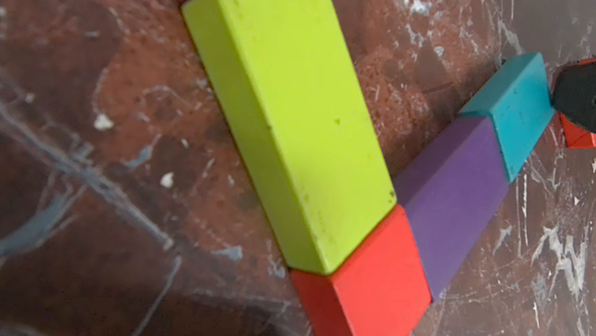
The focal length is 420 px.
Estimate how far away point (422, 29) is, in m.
0.148
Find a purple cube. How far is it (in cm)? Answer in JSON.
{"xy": [453, 186], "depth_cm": 12.7}
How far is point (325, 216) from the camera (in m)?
0.090
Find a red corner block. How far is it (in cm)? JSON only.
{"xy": [367, 305], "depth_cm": 9.7}
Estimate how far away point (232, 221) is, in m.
0.091
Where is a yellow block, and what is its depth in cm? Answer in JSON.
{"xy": [263, 26], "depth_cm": 8.1}
